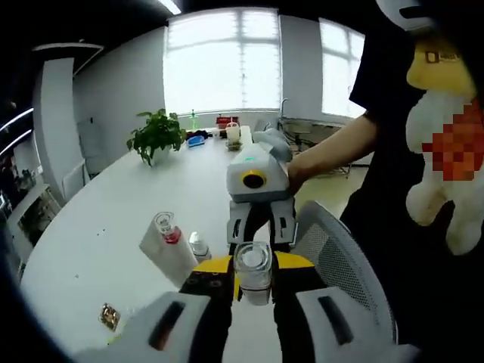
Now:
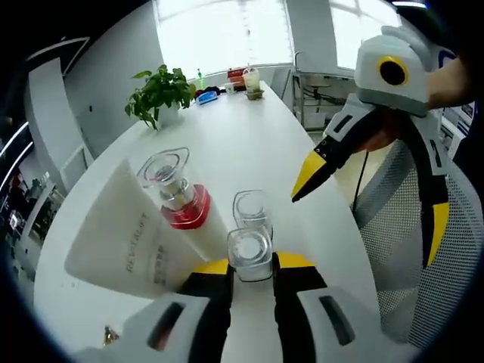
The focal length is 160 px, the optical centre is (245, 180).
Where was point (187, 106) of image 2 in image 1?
[178, 149]
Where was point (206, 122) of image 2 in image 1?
[190, 169]
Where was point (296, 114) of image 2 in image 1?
hidden
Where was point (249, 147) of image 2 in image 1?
[217, 198]
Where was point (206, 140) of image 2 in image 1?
[188, 187]
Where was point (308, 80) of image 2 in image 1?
[290, 127]
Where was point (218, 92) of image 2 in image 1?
[205, 137]
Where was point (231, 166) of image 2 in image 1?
[201, 211]
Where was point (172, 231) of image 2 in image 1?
[165, 243]
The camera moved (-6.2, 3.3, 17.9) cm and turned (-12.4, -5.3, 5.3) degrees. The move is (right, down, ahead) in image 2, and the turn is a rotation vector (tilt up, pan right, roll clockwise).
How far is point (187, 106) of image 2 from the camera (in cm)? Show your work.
Match in image 1: (178, 149)
Lens distortion: too large to triangulate
Depth by eye ≈ 78.3 cm
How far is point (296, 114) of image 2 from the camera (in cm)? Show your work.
Match in image 1: hidden, so can't triangulate
Depth by eye ≈ 190.4 cm
